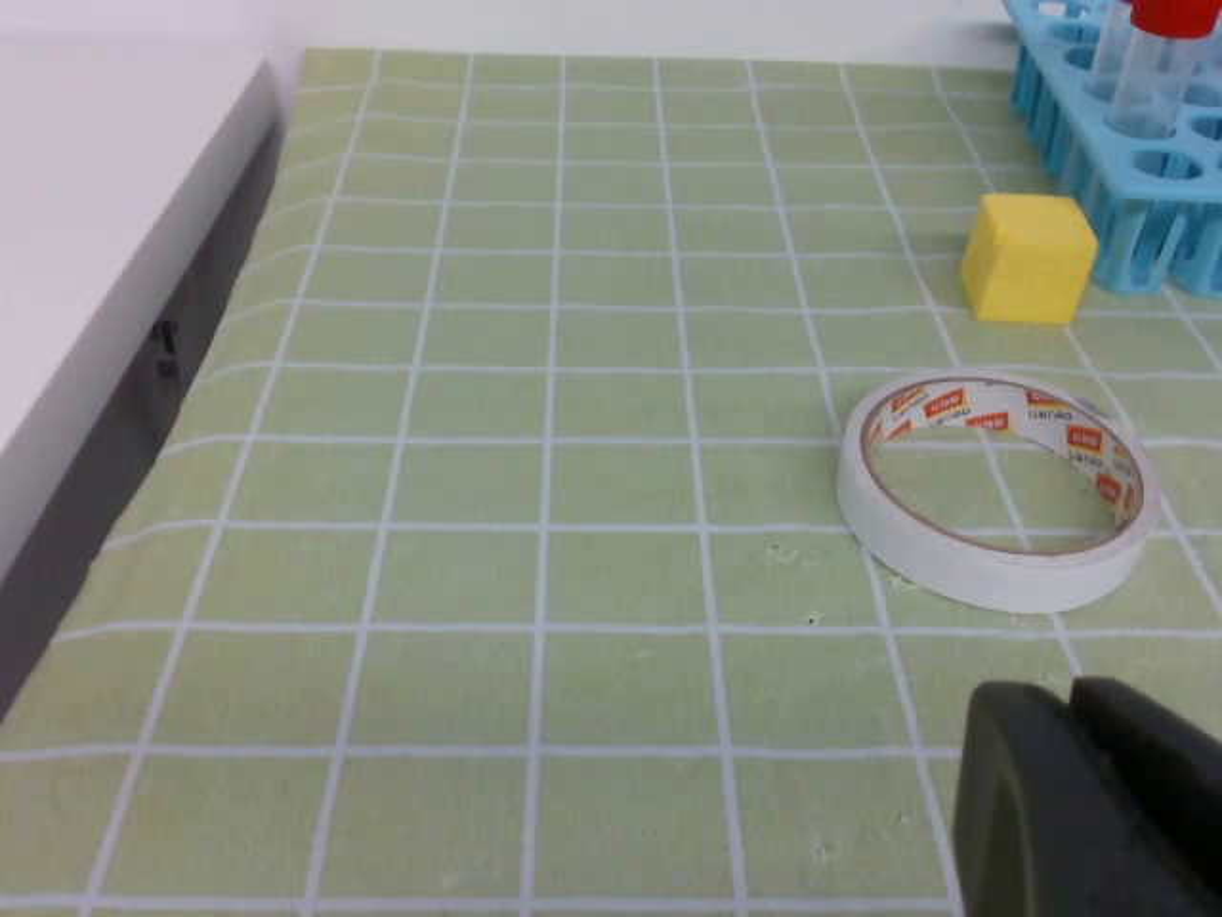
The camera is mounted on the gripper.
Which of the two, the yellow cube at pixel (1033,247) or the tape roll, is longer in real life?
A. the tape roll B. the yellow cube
A
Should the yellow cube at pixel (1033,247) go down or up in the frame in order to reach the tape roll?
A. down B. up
A
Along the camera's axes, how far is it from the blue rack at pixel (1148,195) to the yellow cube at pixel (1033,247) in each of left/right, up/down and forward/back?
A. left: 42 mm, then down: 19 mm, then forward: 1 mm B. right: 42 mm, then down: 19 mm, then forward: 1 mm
A
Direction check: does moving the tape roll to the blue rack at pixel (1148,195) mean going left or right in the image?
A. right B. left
A
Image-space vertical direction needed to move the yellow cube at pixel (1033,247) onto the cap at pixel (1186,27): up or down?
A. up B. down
A
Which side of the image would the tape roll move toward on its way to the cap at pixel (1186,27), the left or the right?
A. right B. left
A
